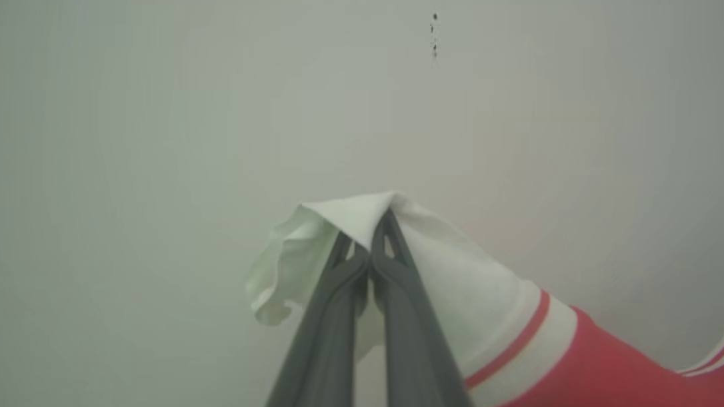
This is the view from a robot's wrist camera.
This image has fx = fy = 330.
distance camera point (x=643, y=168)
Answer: around 30.5 cm
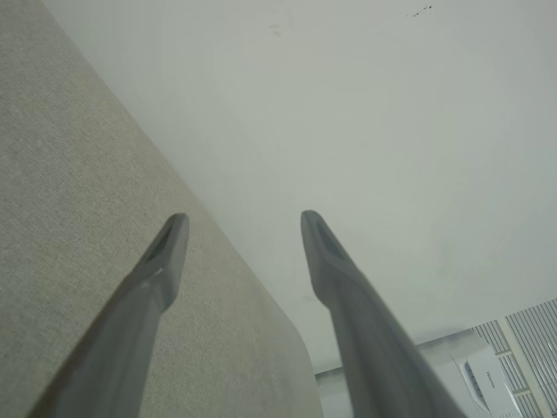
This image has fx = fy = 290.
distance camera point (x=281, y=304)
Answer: around 96.3 cm
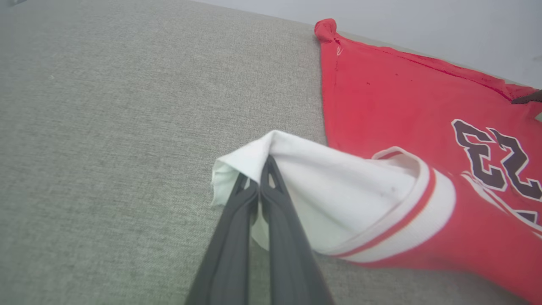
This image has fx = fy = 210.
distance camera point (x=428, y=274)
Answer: around 12.7 cm
